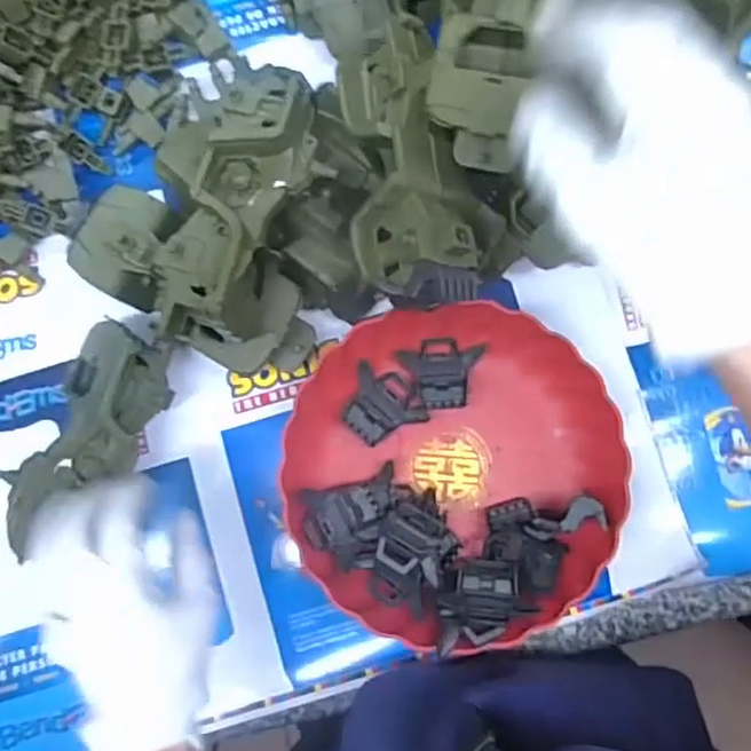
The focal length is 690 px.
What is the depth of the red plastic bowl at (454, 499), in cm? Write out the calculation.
Edges: (454, 302), (454, 655)
Real span ≈ 26.0 cm
Span in the image = 655 - 302 = 353 px
Distance from the camera = focal length × real span / span in the image = 690 × 26.0 / 353 = 50.8 cm
